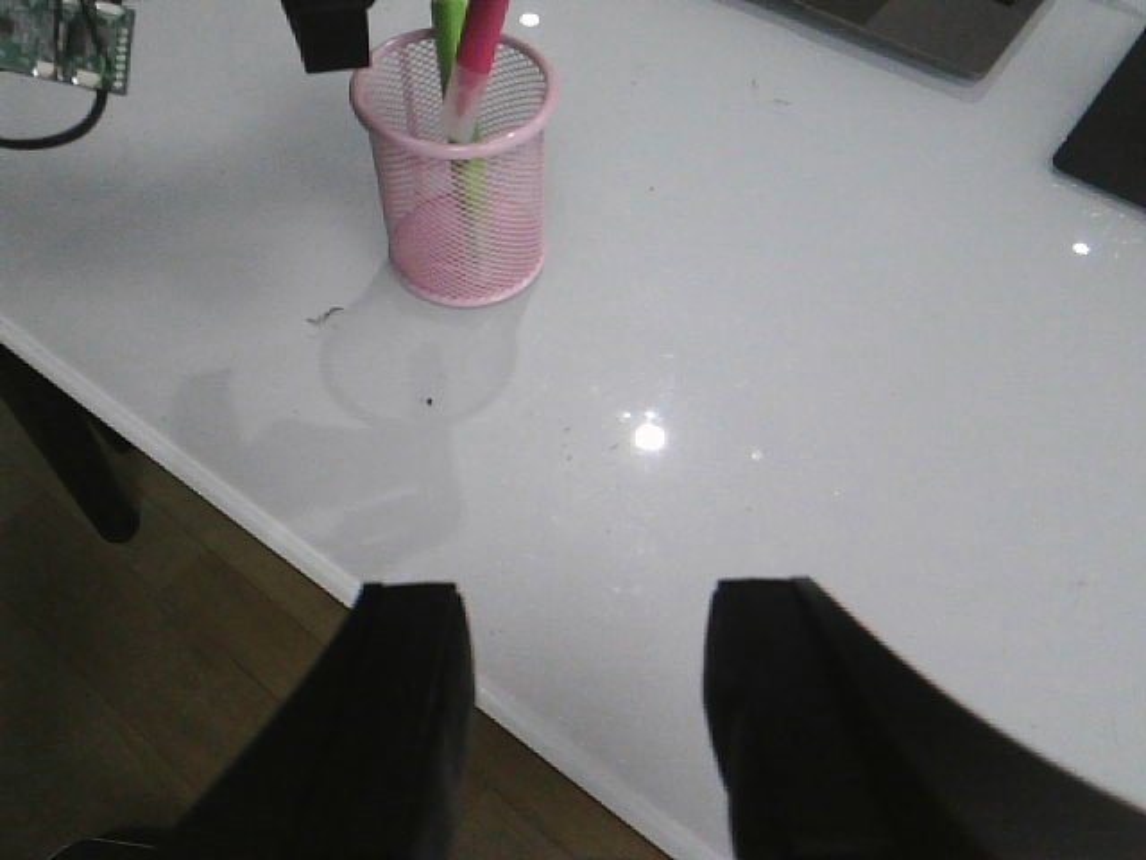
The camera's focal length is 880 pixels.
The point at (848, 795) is 25.5 cm above the work surface.
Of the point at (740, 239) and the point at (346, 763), the point at (740, 239) is lower.
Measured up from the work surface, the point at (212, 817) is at 25.7 cm.
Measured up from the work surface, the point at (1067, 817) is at 26.5 cm.
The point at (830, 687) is 24.8 cm above the work surface.
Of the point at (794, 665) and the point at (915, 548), the point at (915, 548) is lower.
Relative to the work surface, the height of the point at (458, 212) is 6.2 cm.
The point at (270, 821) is 25.8 cm above the work surface.
